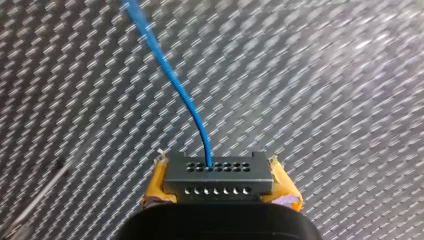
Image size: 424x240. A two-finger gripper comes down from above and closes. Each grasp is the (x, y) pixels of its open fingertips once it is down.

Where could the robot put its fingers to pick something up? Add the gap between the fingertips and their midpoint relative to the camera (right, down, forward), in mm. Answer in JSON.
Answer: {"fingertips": [[159, 77], [180, 60]], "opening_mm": 29, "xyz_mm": [-43, -59, 299]}

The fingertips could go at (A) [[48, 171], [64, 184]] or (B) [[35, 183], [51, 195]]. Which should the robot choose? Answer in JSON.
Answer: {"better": "A", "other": "misses"}

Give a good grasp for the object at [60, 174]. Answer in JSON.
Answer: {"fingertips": [[47, 170], [67, 183]]}

